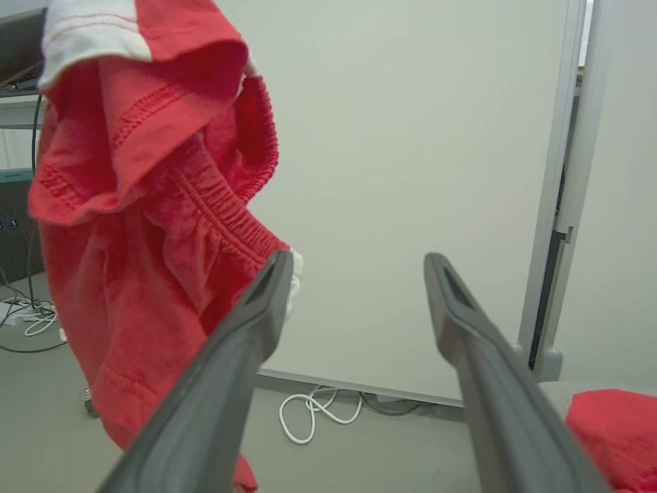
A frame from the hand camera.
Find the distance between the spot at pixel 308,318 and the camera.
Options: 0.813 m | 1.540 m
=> 0.813 m
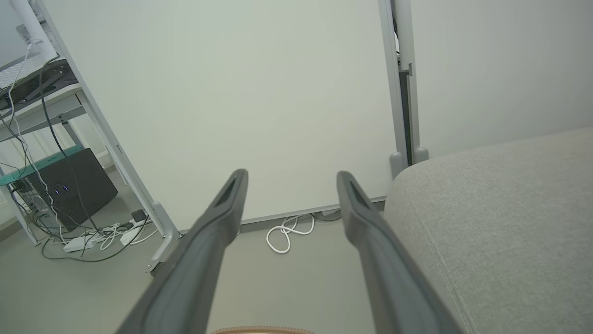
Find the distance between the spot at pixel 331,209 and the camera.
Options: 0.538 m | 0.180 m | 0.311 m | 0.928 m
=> 0.928 m
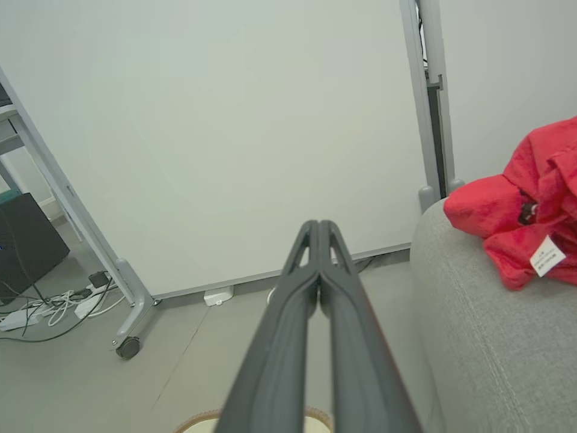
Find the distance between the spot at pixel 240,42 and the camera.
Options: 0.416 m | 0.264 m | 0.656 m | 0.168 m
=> 0.656 m
